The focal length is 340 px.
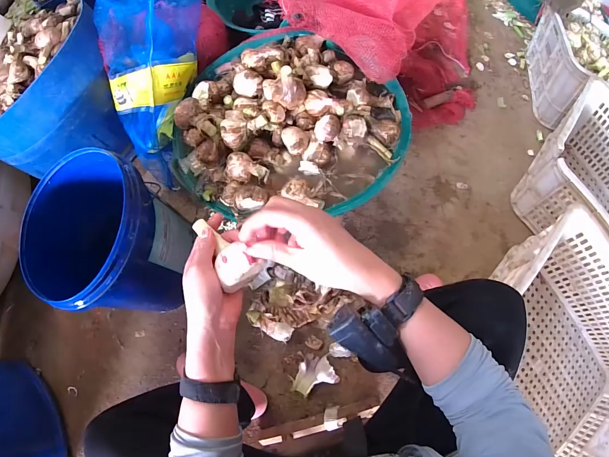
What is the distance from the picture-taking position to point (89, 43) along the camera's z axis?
2.092ft

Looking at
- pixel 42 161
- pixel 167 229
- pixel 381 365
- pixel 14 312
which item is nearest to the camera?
pixel 381 365

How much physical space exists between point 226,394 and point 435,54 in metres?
1.133

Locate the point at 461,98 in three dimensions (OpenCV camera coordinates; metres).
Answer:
(0.468, -0.381, 0.874)

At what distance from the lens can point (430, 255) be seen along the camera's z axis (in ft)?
2.660

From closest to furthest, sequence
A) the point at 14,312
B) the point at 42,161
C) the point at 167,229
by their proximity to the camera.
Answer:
the point at 167,229, the point at 42,161, the point at 14,312

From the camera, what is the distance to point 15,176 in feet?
2.759

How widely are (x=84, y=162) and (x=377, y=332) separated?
696 millimetres

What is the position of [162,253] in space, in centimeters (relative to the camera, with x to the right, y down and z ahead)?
(-27.3, 4.6, 61.8)

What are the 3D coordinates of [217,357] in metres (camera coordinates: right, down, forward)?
(-0.087, 0.132, 0.324)

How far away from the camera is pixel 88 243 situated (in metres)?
0.727

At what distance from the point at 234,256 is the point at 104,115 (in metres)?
0.742

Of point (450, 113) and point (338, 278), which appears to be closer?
point (338, 278)

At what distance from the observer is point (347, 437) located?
1.377 ft

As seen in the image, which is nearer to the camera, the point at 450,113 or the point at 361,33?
the point at 361,33

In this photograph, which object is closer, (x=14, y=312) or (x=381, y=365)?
(x=381, y=365)

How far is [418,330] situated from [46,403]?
1.119m

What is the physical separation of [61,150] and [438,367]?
38.43 inches

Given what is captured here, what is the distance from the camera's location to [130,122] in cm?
82.0

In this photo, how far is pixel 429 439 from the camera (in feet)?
1.122

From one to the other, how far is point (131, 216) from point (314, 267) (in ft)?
1.185

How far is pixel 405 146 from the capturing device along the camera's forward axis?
69.6 centimetres

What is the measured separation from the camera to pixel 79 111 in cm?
72.0
